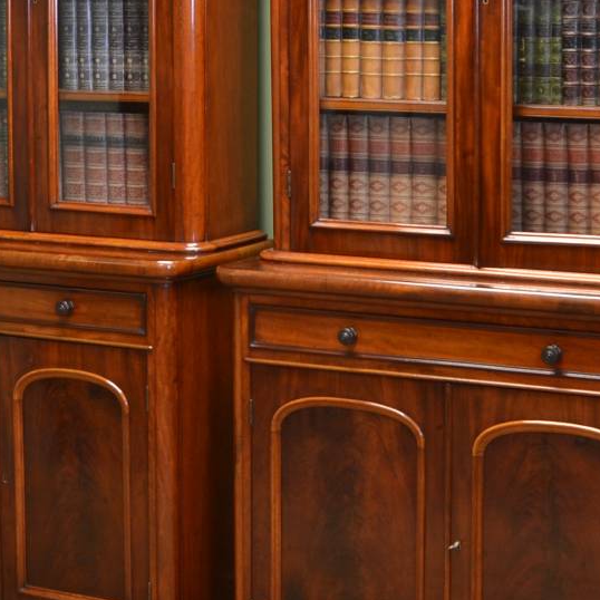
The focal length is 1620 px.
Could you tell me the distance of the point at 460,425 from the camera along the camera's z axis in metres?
3.31

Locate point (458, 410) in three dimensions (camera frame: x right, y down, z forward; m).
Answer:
(0.32, 0.22, 3.30)

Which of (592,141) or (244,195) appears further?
(244,195)

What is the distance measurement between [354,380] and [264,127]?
784 millimetres

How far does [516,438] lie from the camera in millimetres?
3266

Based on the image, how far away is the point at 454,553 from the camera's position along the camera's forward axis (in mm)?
3349

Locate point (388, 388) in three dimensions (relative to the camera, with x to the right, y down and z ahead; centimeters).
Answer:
(18, 18, 336)

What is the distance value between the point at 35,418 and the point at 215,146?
759 millimetres

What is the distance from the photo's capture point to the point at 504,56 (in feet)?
10.5

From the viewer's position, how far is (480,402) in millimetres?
3279

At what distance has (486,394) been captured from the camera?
3.27 meters

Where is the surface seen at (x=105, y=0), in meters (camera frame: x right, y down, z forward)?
(-0.44, -0.68, 3.63)

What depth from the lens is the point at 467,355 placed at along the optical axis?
3273 millimetres

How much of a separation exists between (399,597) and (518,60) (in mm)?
1139

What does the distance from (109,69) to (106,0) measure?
0.51 feet

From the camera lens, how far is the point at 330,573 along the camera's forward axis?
3.49 m

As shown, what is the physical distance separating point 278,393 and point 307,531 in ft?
0.99

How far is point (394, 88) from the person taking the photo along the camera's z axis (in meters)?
3.35

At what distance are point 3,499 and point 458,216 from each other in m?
1.31
